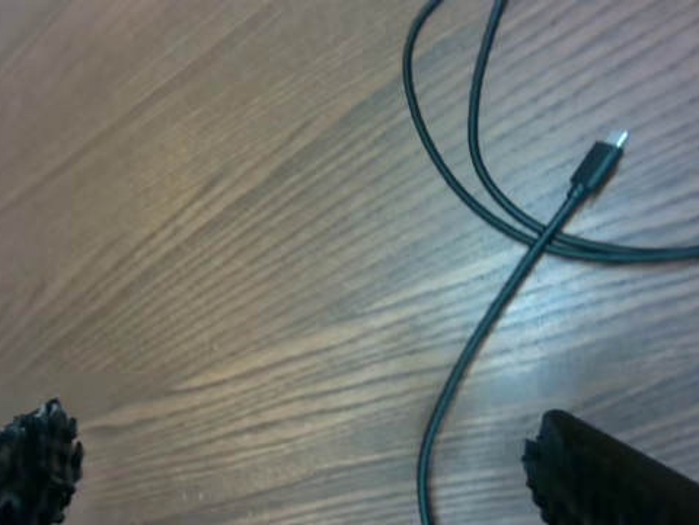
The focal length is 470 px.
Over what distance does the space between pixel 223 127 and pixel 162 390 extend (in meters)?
0.177

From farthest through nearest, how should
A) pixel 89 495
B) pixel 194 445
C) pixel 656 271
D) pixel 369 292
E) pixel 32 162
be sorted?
pixel 32 162
pixel 89 495
pixel 194 445
pixel 369 292
pixel 656 271

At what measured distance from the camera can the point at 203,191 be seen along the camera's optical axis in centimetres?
30.9

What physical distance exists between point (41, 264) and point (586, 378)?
1.269ft

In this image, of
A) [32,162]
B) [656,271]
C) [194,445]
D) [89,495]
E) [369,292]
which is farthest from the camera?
[32,162]

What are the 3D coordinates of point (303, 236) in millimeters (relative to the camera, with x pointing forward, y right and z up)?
(274, -27, 15)

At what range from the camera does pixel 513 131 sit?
23.9 centimetres

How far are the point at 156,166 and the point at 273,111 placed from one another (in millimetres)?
100

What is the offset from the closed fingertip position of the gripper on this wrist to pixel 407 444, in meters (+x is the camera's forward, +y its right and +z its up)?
(0.139, 0.036, -0.054)

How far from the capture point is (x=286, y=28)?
11.98 inches

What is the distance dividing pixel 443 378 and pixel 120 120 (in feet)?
0.998

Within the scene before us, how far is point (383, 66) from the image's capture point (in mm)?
272

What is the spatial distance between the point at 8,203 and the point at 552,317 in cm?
44.1

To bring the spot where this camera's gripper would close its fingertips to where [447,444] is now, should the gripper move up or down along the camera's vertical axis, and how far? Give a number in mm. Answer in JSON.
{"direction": "down", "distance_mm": 51}

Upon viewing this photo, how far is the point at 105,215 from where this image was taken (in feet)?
1.127

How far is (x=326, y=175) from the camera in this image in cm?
27.5

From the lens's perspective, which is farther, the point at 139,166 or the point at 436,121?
the point at 139,166

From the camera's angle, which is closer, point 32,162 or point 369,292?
point 369,292

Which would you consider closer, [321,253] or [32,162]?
[321,253]

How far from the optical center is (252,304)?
0.919 feet

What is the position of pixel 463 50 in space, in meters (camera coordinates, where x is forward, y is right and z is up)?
(0.255, 0.060, 0.113)

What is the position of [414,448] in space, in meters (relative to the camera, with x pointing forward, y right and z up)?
(0.232, 0.031, -0.090)

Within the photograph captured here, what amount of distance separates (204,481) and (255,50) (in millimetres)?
276

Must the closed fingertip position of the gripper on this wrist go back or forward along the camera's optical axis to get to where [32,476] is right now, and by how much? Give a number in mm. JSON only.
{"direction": "back", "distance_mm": 19}

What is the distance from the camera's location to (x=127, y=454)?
0.298 m

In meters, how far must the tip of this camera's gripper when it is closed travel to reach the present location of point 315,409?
0.166

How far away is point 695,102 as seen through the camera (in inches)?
8.33
